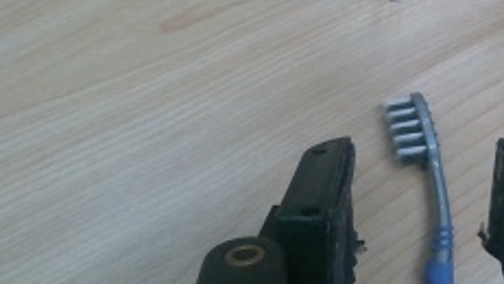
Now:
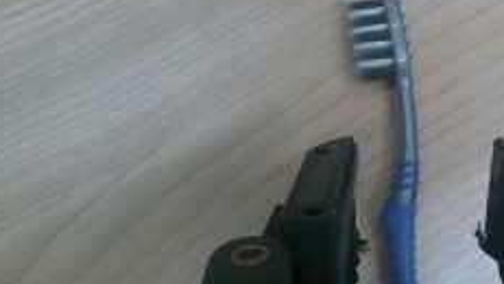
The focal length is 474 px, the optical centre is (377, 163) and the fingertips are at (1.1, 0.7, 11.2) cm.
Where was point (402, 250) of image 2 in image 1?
out of view
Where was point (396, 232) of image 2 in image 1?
out of view
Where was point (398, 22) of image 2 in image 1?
[427, 118]
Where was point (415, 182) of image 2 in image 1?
[450, 244]
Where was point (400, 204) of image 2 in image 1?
[439, 262]
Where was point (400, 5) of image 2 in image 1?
[427, 105]
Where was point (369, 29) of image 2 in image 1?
[405, 124]
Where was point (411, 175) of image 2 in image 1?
[446, 238]
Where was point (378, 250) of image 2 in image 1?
out of view
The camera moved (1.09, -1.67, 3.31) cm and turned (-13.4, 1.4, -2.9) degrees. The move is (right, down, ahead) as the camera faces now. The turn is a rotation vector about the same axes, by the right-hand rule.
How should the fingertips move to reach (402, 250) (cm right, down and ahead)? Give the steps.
Same point in image 1: out of view, so can't triangulate
Depth ≈ 14.7 cm
Right of the camera = (x − centre x) × depth / focal length = (402 − 377) × 14.7 / 474 = 0.8 cm
Down from the camera = (y − centre y) × depth / focal length = (250 − 163) × 14.7 / 474 = 2.7 cm
From the fingertips = (right, down, depth) − fingertips = (0.8, 2.7, 14.7) − (1.1, 0.7, 11.2) = (-0.3, 2.0, 3.5) cm
Between the fingers? no
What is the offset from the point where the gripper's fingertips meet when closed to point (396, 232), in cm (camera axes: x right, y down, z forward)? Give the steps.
Same point in image 1: out of view, so can't triangulate
Depth ≈ 14.8 cm
Right of the camera = (x − centre x) × depth / focal length = (396 − 377) × 14.8 / 474 = 0.6 cm
Down from the camera = (y − centre y) × depth / focal length = (232 − 163) × 14.8 / 474 = 2.2 cm
From the fingertips = (right, down, depth) − fingertips = (0.6, 2.2, 14.8) − (1.1, 0.7, 11.2) = (-0.5, 1.5, 3.6) cm
Between the fingers? no
